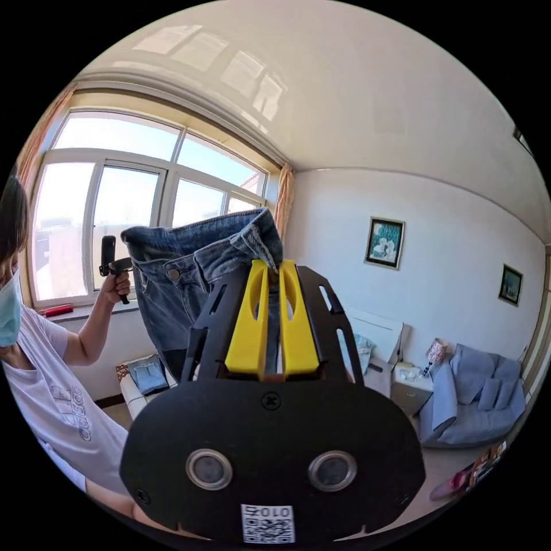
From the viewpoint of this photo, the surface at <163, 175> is 135 centimetres away.
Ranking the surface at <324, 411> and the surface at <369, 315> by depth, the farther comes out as the surface at <369, 315>.
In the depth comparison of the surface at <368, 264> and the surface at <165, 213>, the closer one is the surface at <165, 213>.
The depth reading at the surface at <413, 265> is 169 centimetres.
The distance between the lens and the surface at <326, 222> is 236 centimetres.
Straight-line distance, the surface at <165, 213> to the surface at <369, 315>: 297 centimetres.
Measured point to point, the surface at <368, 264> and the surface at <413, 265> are 66 centimetres apart.
